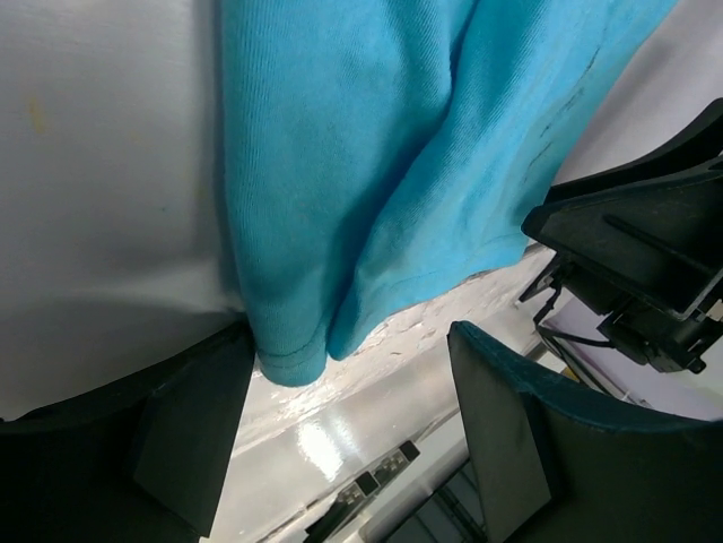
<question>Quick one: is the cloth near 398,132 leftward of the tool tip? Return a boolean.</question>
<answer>false</answer>
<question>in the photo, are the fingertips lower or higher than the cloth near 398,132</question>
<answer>lower</answer>
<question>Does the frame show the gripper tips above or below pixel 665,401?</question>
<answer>above</answer>
